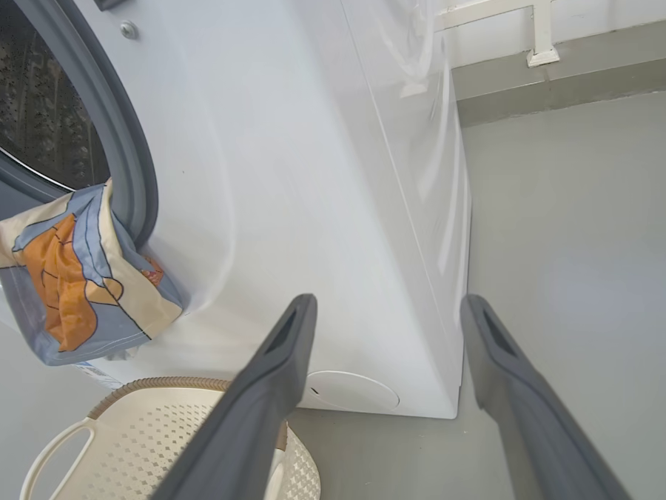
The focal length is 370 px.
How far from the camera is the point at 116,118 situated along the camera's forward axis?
0.769 ft

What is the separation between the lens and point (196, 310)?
34.7 cm

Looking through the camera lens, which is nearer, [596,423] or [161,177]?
[161,177]

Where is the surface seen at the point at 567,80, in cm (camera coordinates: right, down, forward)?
(50.1, -36.4, 70.5)

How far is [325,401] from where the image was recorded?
0.44 metres

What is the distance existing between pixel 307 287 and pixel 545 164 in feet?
1.97

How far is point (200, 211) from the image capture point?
273 mm

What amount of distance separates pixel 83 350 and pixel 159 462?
25.6 cm

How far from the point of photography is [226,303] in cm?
32.2

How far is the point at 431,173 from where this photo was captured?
335 mm

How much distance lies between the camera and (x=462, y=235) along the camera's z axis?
1.636 feet

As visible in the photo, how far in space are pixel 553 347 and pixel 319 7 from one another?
1.454ft

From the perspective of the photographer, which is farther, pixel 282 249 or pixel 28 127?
pixel 28 127

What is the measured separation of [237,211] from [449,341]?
0.844 ft

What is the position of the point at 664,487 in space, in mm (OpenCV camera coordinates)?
(304, 220, 288)

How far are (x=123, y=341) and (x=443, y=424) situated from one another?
34.6 centimetres

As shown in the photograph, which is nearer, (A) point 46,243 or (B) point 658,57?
(A) point 46,243

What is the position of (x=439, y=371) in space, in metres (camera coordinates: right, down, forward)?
(0.099, 0.112, 0.326)

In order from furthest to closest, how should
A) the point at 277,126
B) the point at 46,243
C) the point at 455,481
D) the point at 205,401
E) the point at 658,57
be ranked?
the point at 658,57, the point at 205,401, the point at 455,481, the point at 46,243, the point at 277,126

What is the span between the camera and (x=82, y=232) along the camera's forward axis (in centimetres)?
31.3

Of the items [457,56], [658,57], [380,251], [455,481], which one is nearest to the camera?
[380,251]

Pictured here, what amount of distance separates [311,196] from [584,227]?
505mm

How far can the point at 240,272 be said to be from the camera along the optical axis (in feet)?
0.93
